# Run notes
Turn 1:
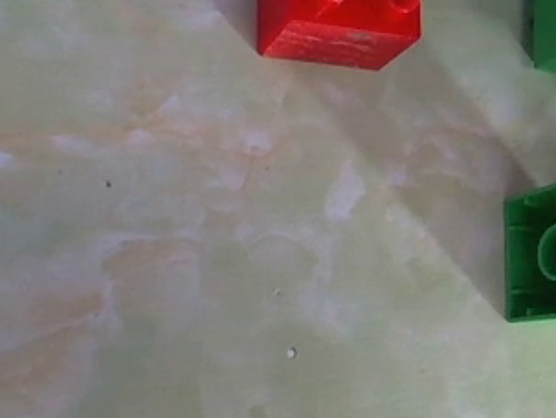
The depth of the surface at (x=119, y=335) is 5.8 in.
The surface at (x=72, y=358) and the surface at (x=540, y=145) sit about 5.1 in from each other.
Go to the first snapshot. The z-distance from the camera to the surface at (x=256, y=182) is 6.4 in.
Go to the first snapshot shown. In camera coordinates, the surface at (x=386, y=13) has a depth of 6.2 in.
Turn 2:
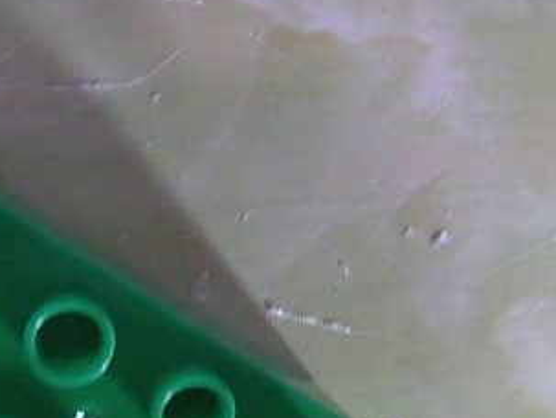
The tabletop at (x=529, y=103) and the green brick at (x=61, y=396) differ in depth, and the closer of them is the green brick.
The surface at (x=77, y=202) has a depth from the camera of 3.7 in.
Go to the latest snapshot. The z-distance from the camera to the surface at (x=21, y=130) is 3.6 in.
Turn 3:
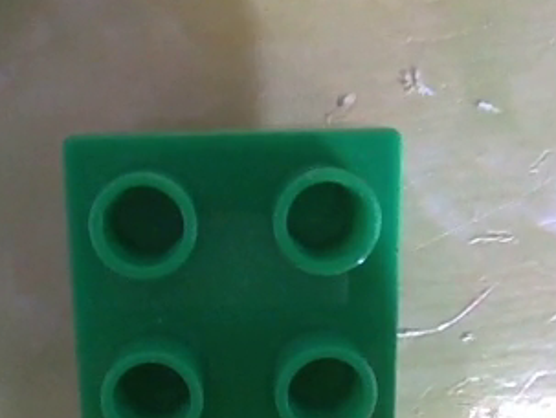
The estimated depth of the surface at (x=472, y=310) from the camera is 3.7 in.
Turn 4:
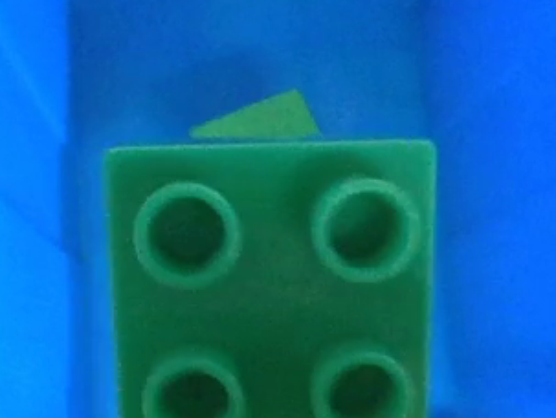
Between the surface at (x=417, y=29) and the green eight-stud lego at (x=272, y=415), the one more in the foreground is the green eight-stud lego at (x=272, y=415).
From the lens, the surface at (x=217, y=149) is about 2.7 in away.
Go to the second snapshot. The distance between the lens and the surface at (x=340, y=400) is 4.3 in.
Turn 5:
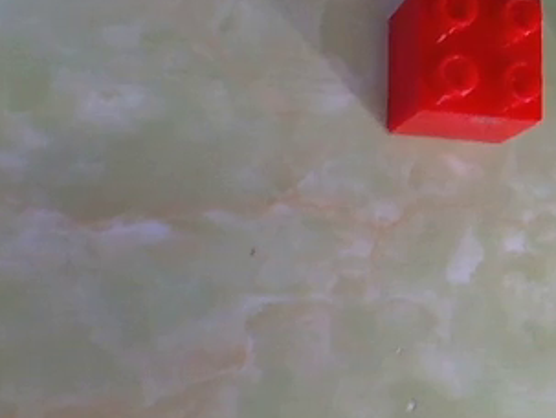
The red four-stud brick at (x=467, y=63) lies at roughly 6.6 in from the camera.
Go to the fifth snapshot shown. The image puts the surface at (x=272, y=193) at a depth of 7.0 in.
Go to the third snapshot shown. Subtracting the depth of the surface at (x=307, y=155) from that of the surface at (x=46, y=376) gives 1.0 in.
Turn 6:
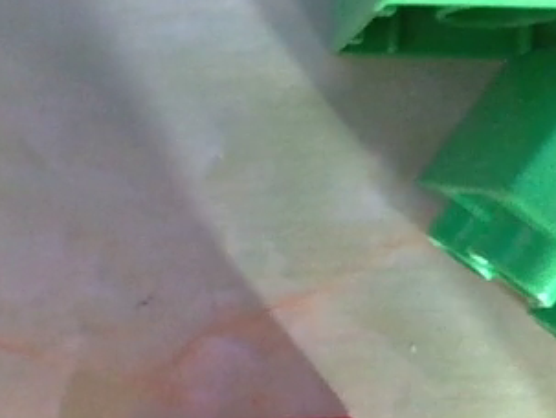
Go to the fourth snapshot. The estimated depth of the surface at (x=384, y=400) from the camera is 2.9 in.
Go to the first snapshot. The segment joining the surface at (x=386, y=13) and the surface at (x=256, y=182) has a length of 1.8 in.
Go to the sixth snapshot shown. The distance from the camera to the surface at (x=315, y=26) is 3.6 in.
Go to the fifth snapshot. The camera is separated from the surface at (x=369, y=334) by 7.0 in.
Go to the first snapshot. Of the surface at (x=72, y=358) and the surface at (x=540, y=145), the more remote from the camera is the surface at (x=540, y=145).
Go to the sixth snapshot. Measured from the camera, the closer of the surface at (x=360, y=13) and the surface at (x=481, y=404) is the surface at (x=360, y=13).
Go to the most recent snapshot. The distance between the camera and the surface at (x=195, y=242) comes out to 3.6 in.
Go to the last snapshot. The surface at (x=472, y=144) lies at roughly 3.2 in from the camera.
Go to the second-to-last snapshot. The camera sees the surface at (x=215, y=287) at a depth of 6.7 in.
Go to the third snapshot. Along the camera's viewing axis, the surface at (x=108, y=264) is 2.5 in out.
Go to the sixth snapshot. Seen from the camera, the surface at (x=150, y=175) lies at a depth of 3.6 in.
